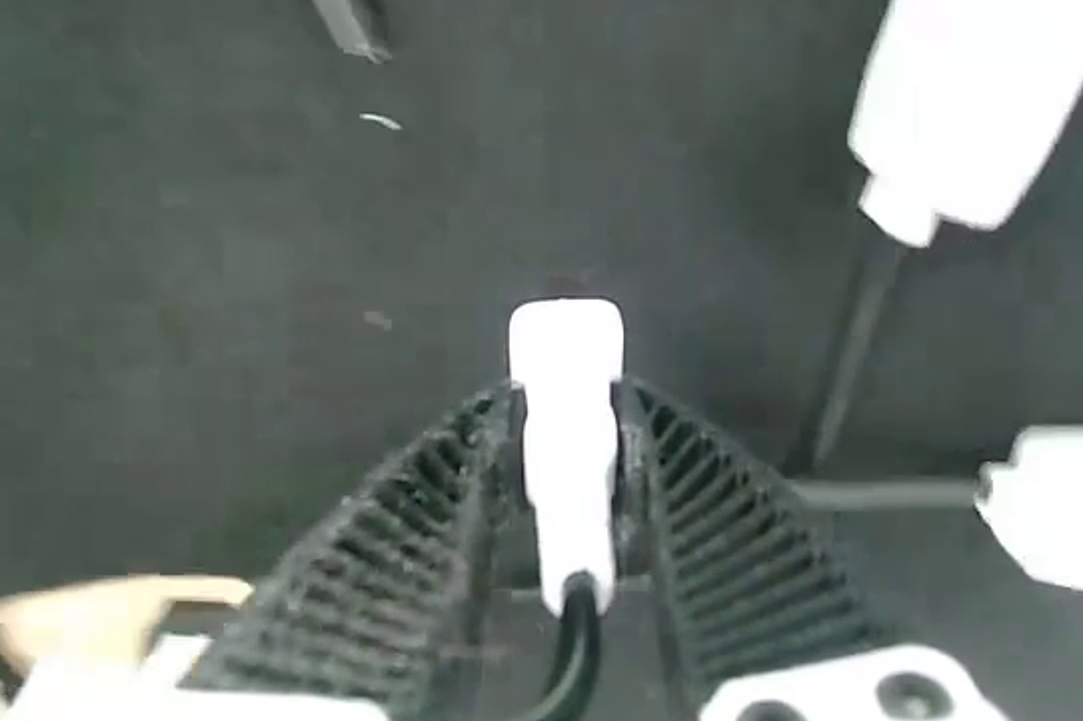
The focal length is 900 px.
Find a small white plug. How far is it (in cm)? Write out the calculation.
Location: (564, 376)
Edge pixels: (524, 457), (616, 457)
Size in pixels = 616 - 524 = 92 px
Actual size ~ 1.2 cm
Distance = focal length * actual size / size in pixels = 900 * 1.2 / 92 = 11.7 cm
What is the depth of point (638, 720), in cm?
21.4
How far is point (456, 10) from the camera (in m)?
0.15
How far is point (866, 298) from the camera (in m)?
0.18
